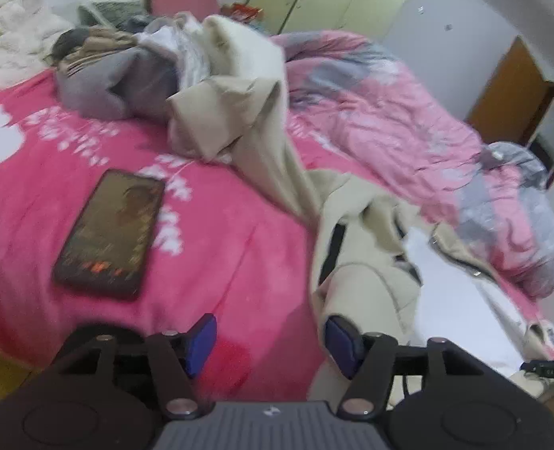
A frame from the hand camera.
Who's closer to the camera, the crumpled pink quilt at pixel (407, 121) or pixel (216, 181)?

pixel (216, 181)

Report the depth value at the beige jacket at pixel (264, 109). In cm, please. Say it as you would aloud.

forty-one centimetres

camera distance: pixel (454, 112) less than pixel (197, 292)?

no

Tell me the distance from the camera to the pink blanket at pixel (27, 200). In cm, please. Say it as you would aloud.

twenty-one centimetres

Which is farther from the spot the photo was taken from, pixel (452, 35) or the dark phone at pixel (113, 232)?

pixel (452, 35)

Pixel (468, 172) — depth? In cm, please. Say it as you would aloud.

eighty-five centimetres

